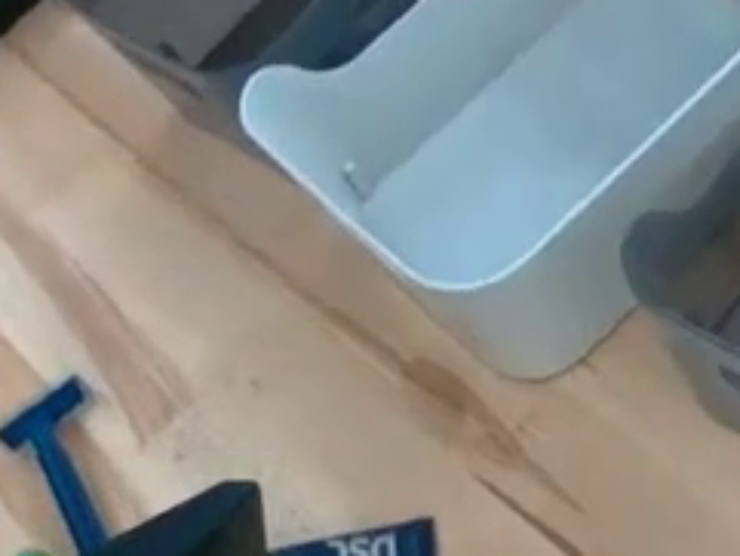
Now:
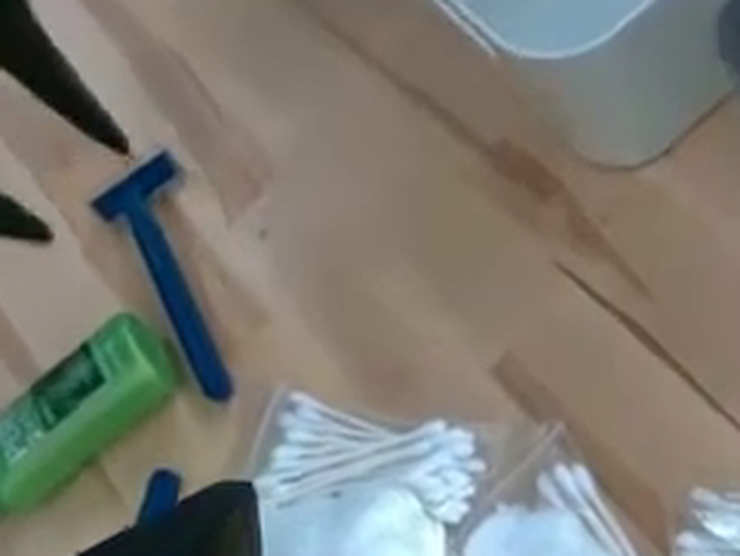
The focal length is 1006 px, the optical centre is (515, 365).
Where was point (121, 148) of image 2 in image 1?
[30, 374]
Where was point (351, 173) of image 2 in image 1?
[267, 392]
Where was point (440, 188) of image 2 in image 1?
[358, 405]
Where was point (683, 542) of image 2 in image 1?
out of view
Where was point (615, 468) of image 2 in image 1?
out of view
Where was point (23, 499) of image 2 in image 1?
out of view
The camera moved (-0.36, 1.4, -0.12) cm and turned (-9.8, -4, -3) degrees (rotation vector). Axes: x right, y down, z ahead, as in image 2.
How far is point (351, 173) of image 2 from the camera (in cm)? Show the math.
In image 1: (267, 392)
Lens distortion: small
With the camera's turn undone = (267, 392) rotated by (9.8, 4, 3) degrees = (342, 209)
Shift in y = 209 - 173 = 36 px
Pixels from centre = 209 - 365 = -156 px
Depth = (focal length * move down - pixels from centre * move ahead) / shift = (1006 * 1.4 - (-156) * (-0.12)) / 36 = (1408.4 - 18.72) / 36 = 1389.68 / 36 = 38.6 cm
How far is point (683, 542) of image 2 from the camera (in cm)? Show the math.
In image 1: out of view, so can't triangulate
Depth by eye: about 29.5 cm
